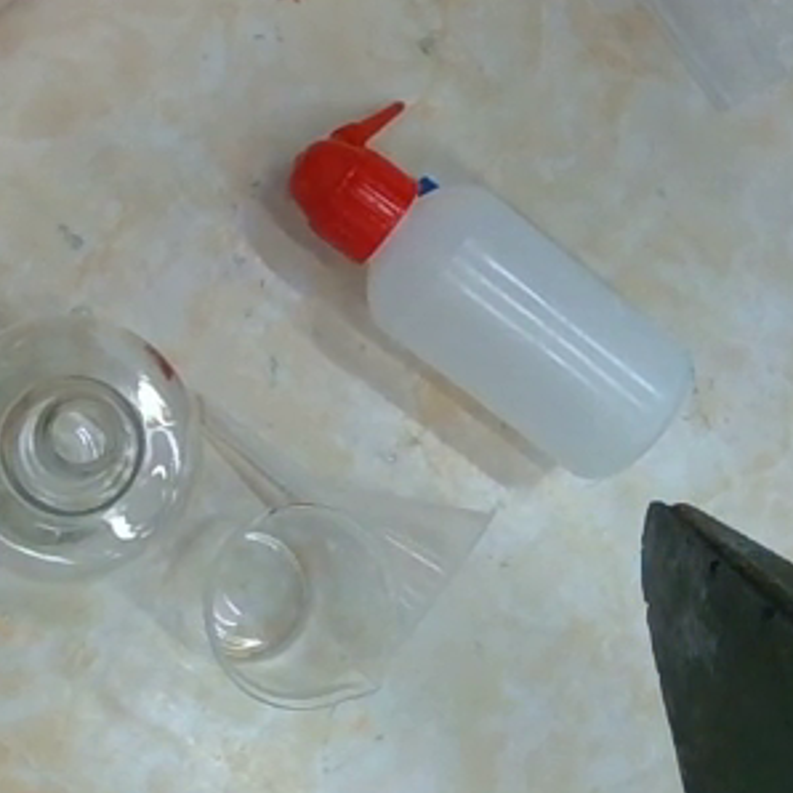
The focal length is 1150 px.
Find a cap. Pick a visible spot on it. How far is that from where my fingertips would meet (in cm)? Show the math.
Where the fingertips would meet: at (308, 536), depth: about 14.9 cm
Cap: at (349, 184), depth: about 37.4 cm
Ahead = object depth - fingertip depth = 37.4 - 14.9 = 22.5 cm
Right of the fingertips: about 1.3 cm
Down from the fingertips: about -8.5 cm
Straight-line distance = sqrt(ahead^2 + right^2 + down^2) = sqrt(22.5^2 + 1.3^2 + (-8.5)^2) = 24.1 cm
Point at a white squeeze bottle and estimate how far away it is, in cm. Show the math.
Pixel: (490, 299)
Edges: (312, 147), (654, 443)
Size in the image = sqrt((654 - 312)^2 + (443 - 147)^2) = 452 px
Actual size: about 15.0 cm
Depth = focal length * actual size / size in the image = 1150 * 15.0 / 452 = 38.2 cm
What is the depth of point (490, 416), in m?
0.42
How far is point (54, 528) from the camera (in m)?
0.32
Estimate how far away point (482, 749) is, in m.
0.41
